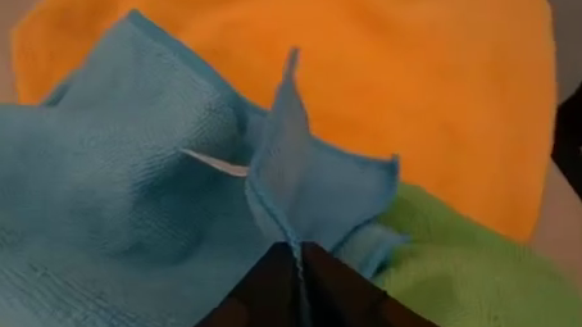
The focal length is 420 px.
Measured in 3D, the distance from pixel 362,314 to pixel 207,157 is 5in.
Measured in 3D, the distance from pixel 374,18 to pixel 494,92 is 3in.
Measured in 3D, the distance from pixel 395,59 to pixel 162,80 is 6in.
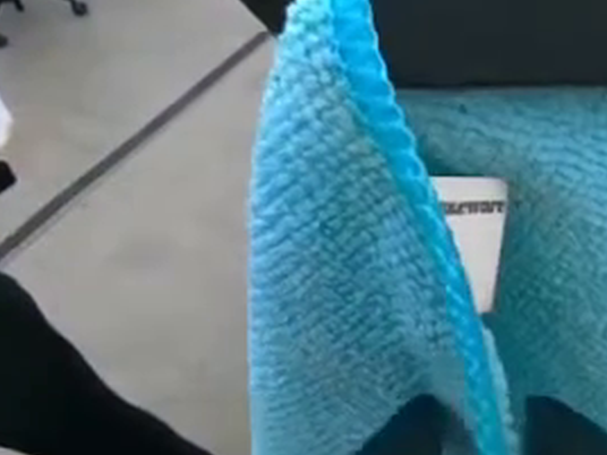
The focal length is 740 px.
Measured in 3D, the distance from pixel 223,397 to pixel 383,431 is 68in.
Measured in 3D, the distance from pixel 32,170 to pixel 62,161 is 4in.
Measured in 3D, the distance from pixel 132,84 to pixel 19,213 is 30in.
